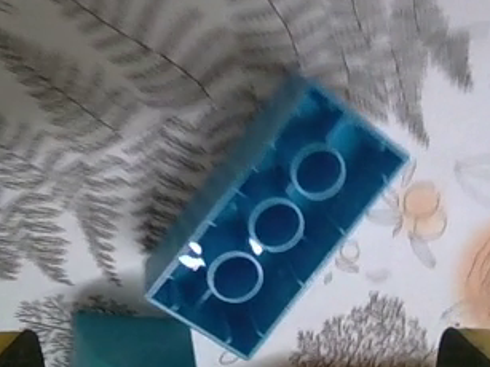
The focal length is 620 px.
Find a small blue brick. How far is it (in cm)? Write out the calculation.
Position in the image: (307, 169)
Opposite edges: (185, 323), (353, 112)
Apparent size = √((353 − 185)² + (323 − 112)²) = 270 px
Real size ≈ 6.3 cm
Depth = focal length × real size / apparent size = 620 × 6.3 / 270 = 14.5 cm
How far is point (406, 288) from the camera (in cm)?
18.1
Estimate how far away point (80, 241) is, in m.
0.164
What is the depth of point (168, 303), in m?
0.146
